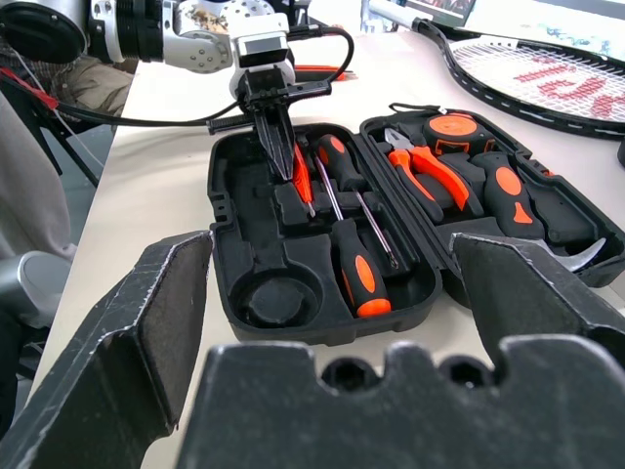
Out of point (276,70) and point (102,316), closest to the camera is point (102,316).
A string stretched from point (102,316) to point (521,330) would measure 2.9 in.
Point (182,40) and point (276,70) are 4.0 in apart.
